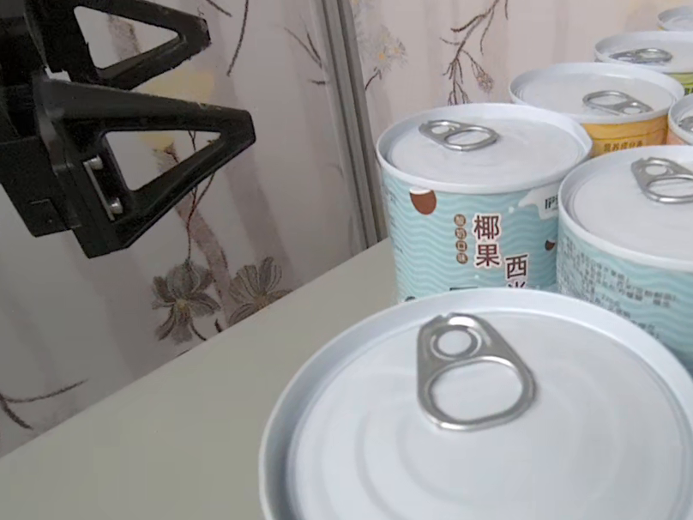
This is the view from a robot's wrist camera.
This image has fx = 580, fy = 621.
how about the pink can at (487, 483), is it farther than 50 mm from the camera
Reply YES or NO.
YES.
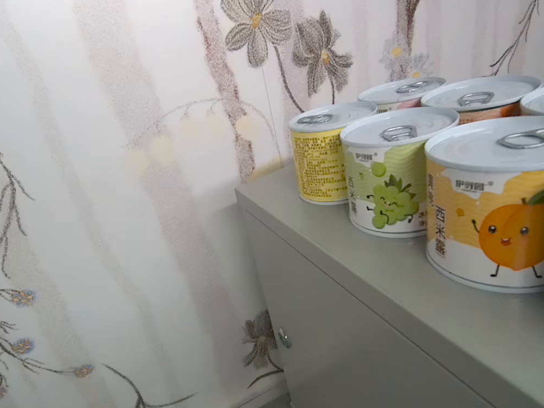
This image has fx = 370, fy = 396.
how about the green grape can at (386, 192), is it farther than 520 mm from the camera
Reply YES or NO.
NO.
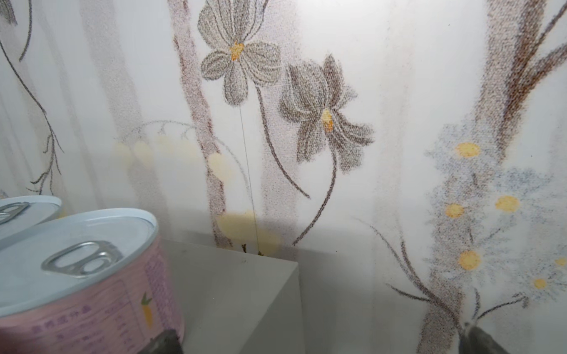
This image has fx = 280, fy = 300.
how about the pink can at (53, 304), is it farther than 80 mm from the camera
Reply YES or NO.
YES.
